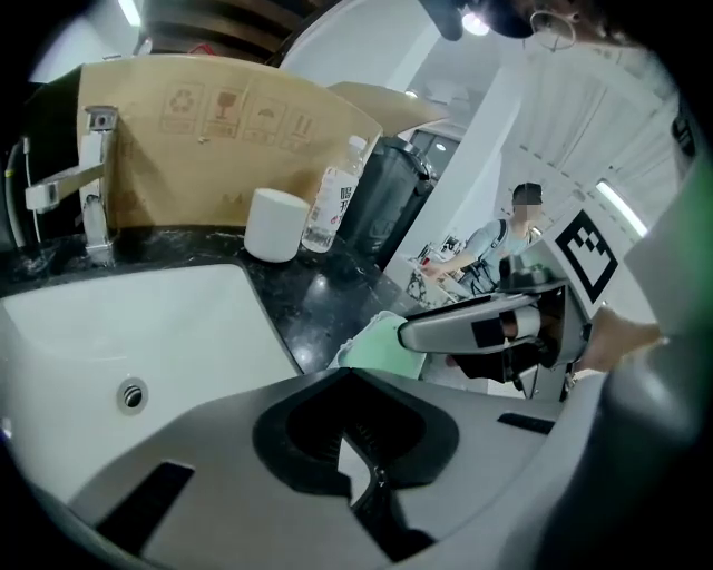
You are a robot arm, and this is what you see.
### distance from camera to pixel (257, 163)?
213 millimeters

### How much distance separates the camera from pixel (329, 354)?
164 millimeters

### How far apart, point to point, are pixel (232, 185) and pixel (465, 210)?
1475 millimeters

### What's the camera's distance to pixel (465, 210)?
1132 millimeters

### Measure how far pixel (237, 374) and pixel (257, 163) are from each other.
294 millimeters

### Can you tell how far pixel (325, 151) is from the camera?
259 millimeters

### Is pixel (237, 374) nearer than 200 millimeters to the camera or not?
yes

